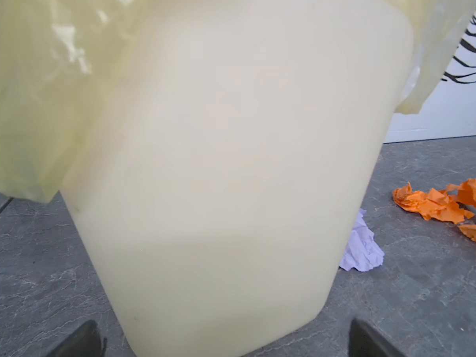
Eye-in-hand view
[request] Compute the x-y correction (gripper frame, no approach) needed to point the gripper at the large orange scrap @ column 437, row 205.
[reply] 28.4 centimetres to the right / 9.6 centimetres down
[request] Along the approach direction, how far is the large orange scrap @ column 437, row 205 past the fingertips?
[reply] Roughly 23.3 centimetres
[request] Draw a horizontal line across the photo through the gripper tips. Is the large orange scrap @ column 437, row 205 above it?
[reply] Yes
